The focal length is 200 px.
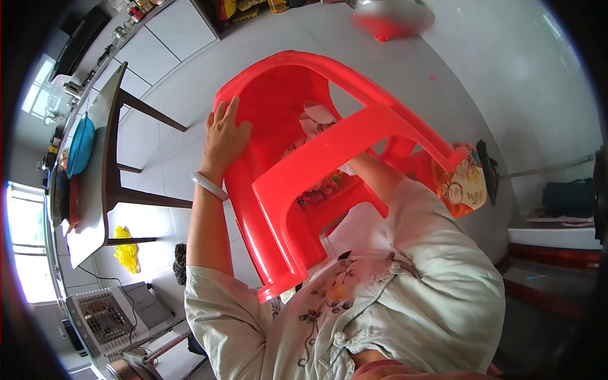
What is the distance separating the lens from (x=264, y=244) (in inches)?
9.54

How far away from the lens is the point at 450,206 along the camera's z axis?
0.569 metres

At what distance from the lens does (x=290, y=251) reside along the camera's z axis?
0.210 meters

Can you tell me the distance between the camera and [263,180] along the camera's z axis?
0.244 m

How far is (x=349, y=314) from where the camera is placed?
0.708ft

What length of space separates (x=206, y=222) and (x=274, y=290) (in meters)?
0.133

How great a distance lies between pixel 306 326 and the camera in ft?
0.780

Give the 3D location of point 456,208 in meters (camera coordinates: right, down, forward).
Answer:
(0.530, 0.052, 0.562)

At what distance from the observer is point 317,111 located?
0.549 metres

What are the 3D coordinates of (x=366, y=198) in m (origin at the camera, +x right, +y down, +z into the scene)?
(0.168, 0.014, 0.563)

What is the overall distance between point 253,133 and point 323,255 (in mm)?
432

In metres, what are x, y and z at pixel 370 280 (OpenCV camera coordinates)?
(0.084, 0.121, 0.246)

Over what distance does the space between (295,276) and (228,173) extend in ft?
0.640

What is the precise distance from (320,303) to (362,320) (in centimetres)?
9.2

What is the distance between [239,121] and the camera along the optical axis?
556 millimetres

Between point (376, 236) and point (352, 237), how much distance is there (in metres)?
0.074

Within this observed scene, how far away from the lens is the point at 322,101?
533 millimetres
